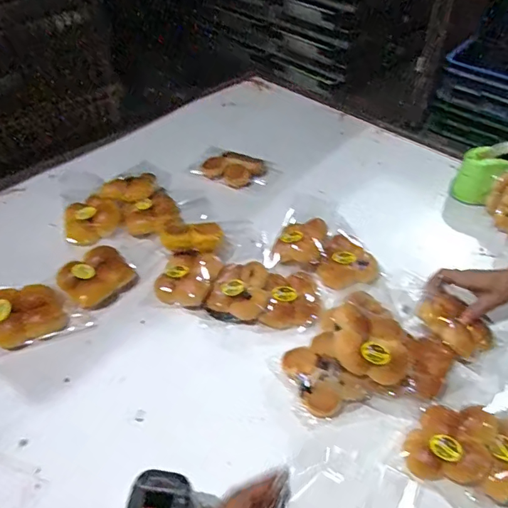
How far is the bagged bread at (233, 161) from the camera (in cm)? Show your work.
Opposite edges: (198, 159), (274, 182)
Physical span: about 18.7 cm
Span in pixels = sqrt((274 - 198)^2 + (182 - 159)^2) = 79 px
Focal length: about 470 px
Depth = focal length * physical span / span in pixels = 470 * 18.7 / 79 = 111.3 cm
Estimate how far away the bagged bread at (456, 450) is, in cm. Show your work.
Opposite edges: (402, 445), (494, 445)
Physical span: about 12.3 cm
Span in pixels = 494 - 402 = 92 px
Depth = focal length * physical span / span in pixels = 470 * 12.3 / 92 = 62.8 cm
